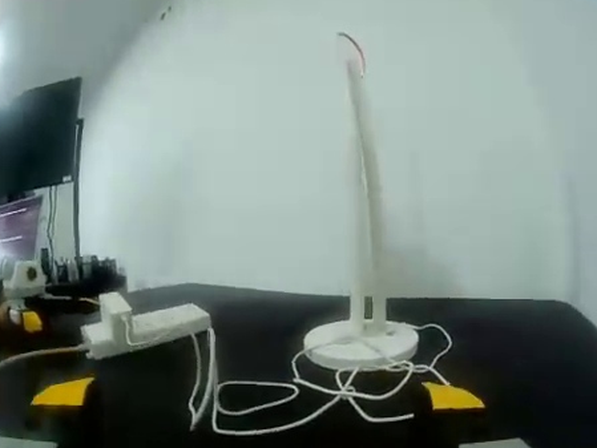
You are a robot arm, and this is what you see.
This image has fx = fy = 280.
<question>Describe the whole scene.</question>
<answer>A white stand with a round base is on a black table in front of a pale wall, with a loose white cable around it. A white power strip with something plugged into it lies to the left, and dark screens and other items are in the background on the left. Yellow-tipped gripper parts show near the bottom of the view.</answer>
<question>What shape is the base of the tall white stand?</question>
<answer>Round, like a flat disc</answer>
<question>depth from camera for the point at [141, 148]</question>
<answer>Approximately 1.237 m.</answer>
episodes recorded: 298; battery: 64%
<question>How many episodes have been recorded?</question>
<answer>298 episodes have been recorded.</answer>
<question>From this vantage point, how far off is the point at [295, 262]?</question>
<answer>Somewhere near 0.738 m.</answer>
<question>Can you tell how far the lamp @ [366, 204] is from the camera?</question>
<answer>Close to 0.341 m.</answer>
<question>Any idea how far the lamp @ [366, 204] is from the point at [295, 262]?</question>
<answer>Close to 0.427 m.</answer>
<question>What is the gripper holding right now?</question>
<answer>Nothing</answer>
